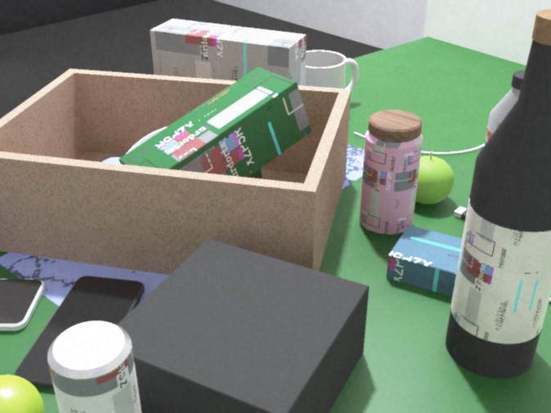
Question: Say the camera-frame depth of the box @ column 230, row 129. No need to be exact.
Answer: 72cm

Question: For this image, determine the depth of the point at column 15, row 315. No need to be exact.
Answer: 65cm

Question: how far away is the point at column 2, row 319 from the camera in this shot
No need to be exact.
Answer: 64cm

